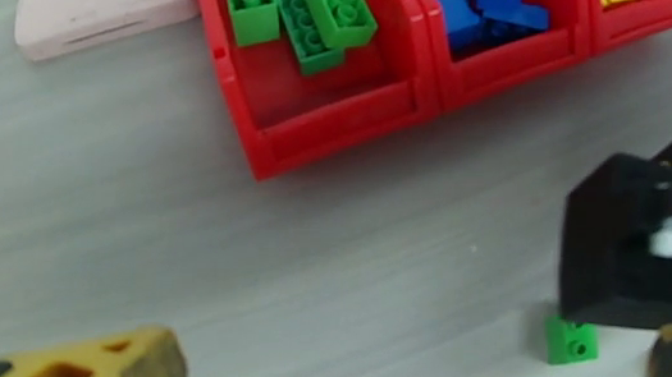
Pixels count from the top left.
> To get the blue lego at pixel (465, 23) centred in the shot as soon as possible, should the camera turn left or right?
Right.
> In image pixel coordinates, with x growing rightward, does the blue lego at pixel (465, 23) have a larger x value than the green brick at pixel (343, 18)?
Yes.
